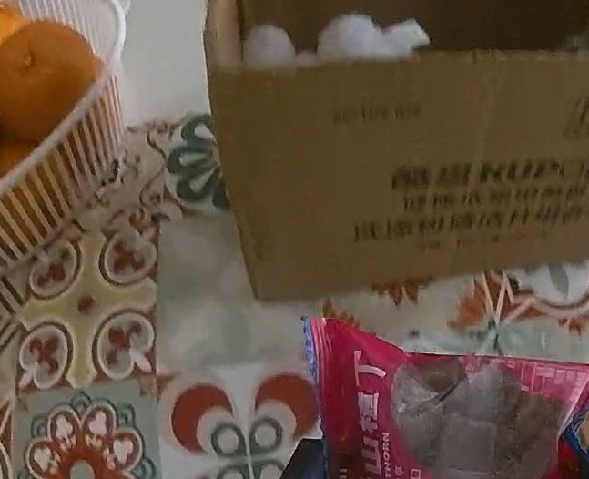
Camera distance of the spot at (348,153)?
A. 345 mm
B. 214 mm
B. 214 mm

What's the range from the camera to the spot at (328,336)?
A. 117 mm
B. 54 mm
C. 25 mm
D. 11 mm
A. 117 mm

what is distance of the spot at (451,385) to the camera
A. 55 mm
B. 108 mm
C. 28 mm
B. 108 mm

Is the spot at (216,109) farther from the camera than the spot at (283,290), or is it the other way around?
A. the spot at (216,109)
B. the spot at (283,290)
B. the spot at (283,290)

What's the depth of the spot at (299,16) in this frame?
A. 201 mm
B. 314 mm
B. 314 mm

